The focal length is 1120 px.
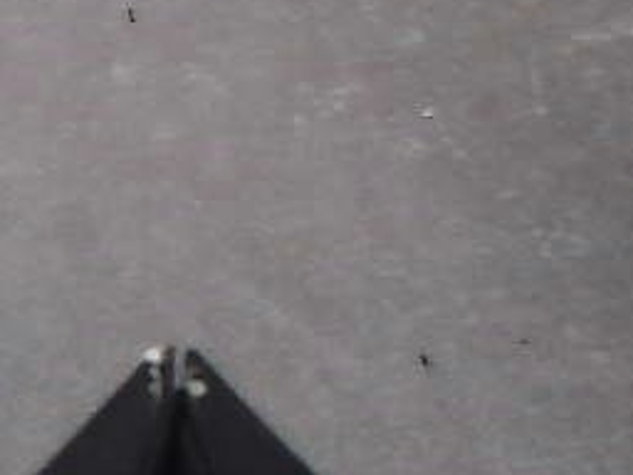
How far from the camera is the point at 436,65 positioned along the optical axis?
1.496 ft

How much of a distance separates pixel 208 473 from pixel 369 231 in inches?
10.55

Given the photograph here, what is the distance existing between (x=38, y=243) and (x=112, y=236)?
2.5 cm

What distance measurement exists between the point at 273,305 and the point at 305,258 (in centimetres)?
2.4

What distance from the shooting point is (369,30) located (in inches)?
19.06

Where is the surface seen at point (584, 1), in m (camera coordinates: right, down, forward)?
(0.114, -0.102, 0.496)

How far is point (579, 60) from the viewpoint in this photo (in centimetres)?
45.4

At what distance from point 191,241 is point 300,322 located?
0.054 metres

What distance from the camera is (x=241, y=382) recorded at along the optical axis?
312 millimetres

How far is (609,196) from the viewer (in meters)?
0.378

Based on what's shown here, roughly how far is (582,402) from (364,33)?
226 mm

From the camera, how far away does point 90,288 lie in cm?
34.8

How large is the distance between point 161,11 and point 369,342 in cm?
24.8

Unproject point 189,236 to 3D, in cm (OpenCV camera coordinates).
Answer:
(-4.2, 0.0, 36.8)

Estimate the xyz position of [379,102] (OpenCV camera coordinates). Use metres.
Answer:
(0.024, -0.052, 0.433)

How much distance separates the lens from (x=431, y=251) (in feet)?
1.173

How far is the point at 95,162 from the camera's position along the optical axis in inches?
16.07

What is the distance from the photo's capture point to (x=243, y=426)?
0.111 meters
